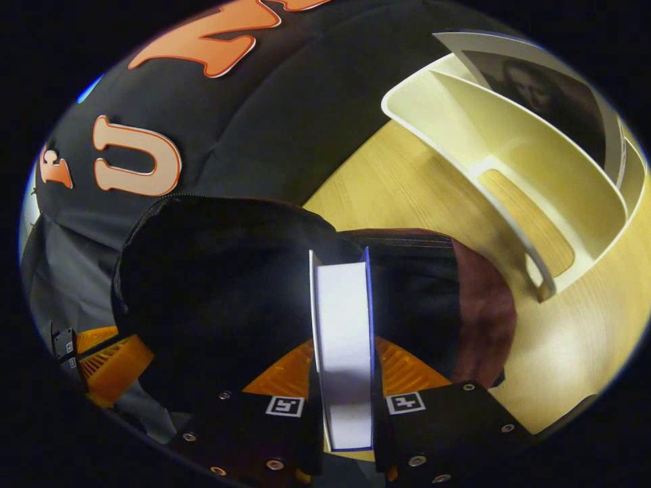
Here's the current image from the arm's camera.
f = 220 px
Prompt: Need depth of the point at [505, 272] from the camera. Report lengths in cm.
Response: approximately 18.8 cm

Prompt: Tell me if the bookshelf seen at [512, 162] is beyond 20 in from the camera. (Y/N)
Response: N

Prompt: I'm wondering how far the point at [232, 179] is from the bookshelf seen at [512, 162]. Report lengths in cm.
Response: approximately 54.0 cm

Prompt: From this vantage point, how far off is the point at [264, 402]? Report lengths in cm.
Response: approximately 6.0 cm

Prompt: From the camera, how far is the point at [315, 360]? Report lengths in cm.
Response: approximately 11.1 cm

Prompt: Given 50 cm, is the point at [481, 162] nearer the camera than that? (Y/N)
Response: Y

